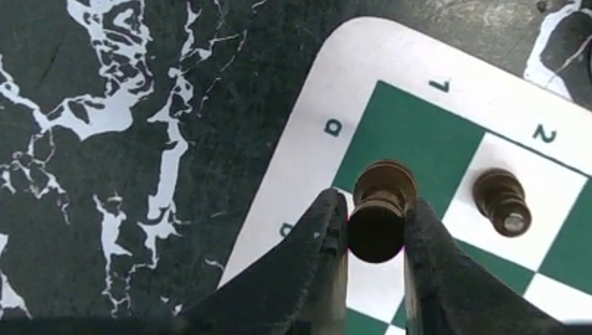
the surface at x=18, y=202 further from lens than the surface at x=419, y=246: Yes.
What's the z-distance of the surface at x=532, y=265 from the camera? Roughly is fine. Close to 203 mm.
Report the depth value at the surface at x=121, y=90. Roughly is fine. Roughly 202 mm from the viewpoint.
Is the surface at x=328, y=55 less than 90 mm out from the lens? No.
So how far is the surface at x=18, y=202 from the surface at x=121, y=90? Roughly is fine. Roughly 51 mm in a straight line.
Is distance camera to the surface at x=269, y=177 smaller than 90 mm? No.
